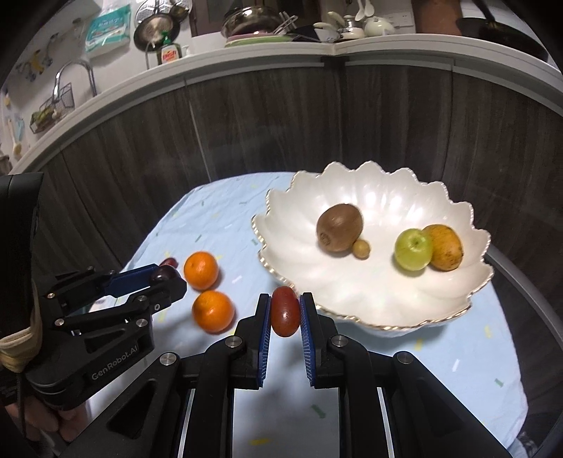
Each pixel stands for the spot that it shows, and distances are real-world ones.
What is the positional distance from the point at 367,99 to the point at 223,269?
0.561 meters

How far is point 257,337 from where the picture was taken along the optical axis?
79 mm

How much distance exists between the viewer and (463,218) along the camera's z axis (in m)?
0.214

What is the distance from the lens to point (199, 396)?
0.047 metres

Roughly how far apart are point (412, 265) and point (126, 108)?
0.660 metres

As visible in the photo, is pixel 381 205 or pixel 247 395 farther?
pixel 381 205

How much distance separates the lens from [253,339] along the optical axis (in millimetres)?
79

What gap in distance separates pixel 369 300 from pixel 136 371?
275mm

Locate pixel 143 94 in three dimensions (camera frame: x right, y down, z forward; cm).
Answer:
(-34.9, -36.3, 35.5)

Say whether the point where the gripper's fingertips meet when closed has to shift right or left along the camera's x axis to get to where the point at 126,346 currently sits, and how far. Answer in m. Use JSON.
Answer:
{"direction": "left", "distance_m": 0.075}

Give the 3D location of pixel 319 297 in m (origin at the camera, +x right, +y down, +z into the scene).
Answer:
(0.036, 0.056, 0.217)

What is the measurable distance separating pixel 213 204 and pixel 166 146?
0.804ft

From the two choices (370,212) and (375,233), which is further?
(370,212)

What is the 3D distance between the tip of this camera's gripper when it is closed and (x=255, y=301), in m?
0.121

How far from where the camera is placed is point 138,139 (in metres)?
0.417

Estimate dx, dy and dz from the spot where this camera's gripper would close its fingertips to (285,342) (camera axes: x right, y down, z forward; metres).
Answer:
(0.000, 0.062, 0.069)

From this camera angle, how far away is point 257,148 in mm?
578

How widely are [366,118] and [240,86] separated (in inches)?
14.03

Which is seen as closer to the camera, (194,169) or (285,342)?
(285,342)

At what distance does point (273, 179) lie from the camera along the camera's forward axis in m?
0.469

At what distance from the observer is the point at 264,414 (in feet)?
0.469

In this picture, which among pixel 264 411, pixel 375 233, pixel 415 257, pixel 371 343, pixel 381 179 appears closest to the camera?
pixel 264 411

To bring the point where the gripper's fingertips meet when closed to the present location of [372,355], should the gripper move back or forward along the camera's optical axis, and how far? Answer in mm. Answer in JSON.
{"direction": "back", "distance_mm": 61}

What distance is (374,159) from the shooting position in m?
0.560

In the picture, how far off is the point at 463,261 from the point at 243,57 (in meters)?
0.609

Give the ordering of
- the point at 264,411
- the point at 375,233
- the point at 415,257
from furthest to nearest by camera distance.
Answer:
the point at 375,233, the point at 415,257, the point at 264,411

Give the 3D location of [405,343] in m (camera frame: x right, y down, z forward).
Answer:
(0.118, 0.099, 0.173)
